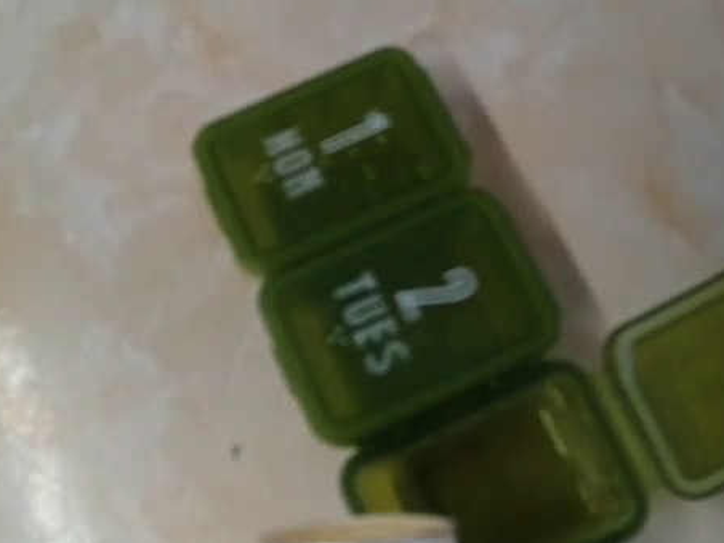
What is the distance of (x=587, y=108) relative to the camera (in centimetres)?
15.6

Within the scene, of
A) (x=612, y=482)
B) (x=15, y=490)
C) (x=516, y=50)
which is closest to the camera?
(x=612, y=482)

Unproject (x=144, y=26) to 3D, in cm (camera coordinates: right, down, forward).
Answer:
(-4.7, -5.3, 17.1)

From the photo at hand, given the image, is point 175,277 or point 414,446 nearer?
point 414,446

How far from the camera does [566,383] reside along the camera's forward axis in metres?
0.118

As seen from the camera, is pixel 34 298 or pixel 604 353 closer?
pixel 604 353

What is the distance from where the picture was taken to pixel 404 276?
0.121 meters

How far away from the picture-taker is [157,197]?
15.7 cm

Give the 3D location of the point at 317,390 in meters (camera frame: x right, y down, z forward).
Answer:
(-0.006, 0.017, 0.117)

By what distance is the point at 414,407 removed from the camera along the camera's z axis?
0.115 m

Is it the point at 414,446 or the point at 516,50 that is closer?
the point at 414,446

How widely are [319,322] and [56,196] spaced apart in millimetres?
72

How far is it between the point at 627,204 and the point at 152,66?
10.0 centimetres

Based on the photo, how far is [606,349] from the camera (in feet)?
0.394

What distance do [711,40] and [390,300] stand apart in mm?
94

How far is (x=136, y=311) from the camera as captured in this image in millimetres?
150

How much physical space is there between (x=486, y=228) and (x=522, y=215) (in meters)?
0.030

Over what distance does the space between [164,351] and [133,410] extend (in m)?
0.012

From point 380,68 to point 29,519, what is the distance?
10.1 centimetres

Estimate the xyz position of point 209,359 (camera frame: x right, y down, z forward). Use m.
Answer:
(-0.028, 0.016, 0.145)

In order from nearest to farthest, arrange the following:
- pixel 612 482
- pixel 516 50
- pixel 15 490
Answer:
pixel 612 482 < pixel 15 490 < pixel 516 50

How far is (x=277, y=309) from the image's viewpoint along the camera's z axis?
121 mm

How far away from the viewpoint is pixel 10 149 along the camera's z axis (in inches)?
6.44
